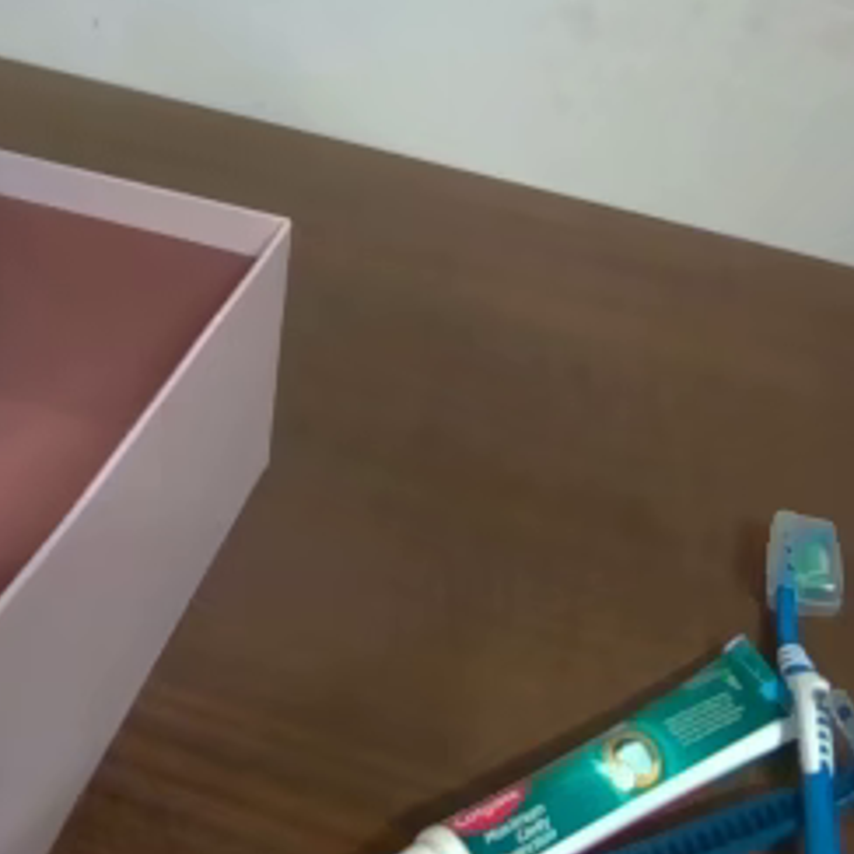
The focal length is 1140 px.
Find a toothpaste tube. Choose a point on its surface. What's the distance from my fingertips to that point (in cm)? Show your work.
Where the fingertips would meet: at (512, 719), depth ~ 9.5 cm
Toothpaste tube: at (715, 726), depth ~ 30.8 cm
Forward = object depth - fingertip depth = 30.8 - 9.5 = 21.3 cm
Right of the fingertips ~ 5.5 cm
Down from the fingertips ~ 8.0 cm
Total distance = sqrt(forward**2 + right**2 + down**2) = sqrt(21.3**2 + 5.5**2 + 8.0**2) = 23.4 cm
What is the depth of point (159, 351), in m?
0.370
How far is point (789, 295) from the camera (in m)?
0.585
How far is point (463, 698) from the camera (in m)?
0.317
